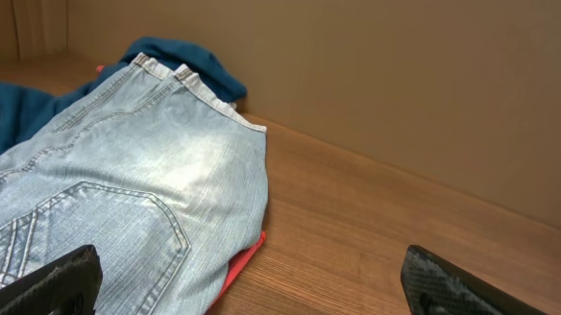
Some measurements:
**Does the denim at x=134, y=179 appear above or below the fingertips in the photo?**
above

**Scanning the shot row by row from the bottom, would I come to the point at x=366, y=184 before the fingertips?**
no

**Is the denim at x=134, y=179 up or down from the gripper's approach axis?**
down

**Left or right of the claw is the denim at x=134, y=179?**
left

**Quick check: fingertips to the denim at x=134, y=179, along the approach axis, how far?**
17.6 cm

